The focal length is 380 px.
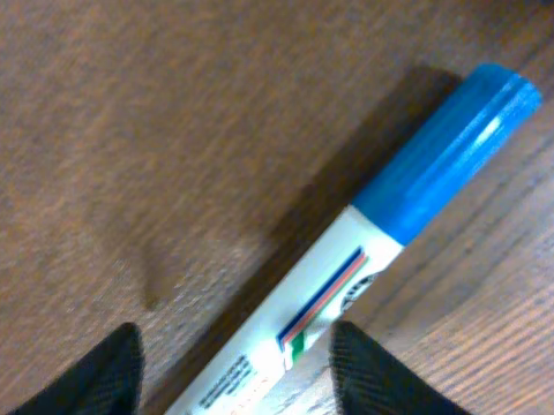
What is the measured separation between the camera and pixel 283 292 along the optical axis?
0.284 ft

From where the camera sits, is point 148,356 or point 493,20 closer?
point 493,20

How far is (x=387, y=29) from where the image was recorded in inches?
3.43

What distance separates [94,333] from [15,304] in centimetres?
2.7

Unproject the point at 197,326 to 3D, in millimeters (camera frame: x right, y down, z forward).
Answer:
(-22, 34, 104)

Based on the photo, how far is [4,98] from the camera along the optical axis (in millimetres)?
97

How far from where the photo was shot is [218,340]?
10.4cm

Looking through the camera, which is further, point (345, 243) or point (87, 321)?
point (87, 321)

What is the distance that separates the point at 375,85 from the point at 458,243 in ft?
0.141

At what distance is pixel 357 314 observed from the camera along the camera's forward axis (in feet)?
0.328

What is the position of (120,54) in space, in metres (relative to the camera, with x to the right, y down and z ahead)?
(-0.040, -0.039, 0.093)

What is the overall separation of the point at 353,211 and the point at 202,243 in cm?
4.1

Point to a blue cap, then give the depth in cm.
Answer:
[447, 153], 7.8 cm

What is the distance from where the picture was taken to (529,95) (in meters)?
0.074

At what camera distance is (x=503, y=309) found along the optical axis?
97mm

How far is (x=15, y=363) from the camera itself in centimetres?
11.2

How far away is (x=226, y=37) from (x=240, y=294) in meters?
0.066

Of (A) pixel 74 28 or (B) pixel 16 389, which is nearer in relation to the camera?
(A) pixel 74 28
